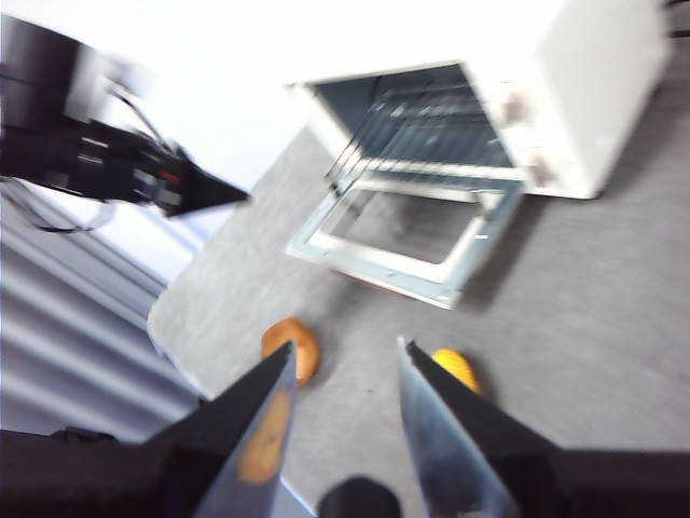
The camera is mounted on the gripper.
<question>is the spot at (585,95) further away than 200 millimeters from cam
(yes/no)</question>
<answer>yes</answer>
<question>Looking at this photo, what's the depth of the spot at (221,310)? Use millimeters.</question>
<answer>746 millimeters</answer>
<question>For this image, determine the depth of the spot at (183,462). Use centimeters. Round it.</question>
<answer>6 centimeters</answer>
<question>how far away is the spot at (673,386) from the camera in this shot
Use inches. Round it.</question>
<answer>14 inches</answer>
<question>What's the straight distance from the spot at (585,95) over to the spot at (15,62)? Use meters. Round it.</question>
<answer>0.44 meters</answer>
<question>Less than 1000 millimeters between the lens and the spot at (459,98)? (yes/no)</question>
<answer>yes</answer>
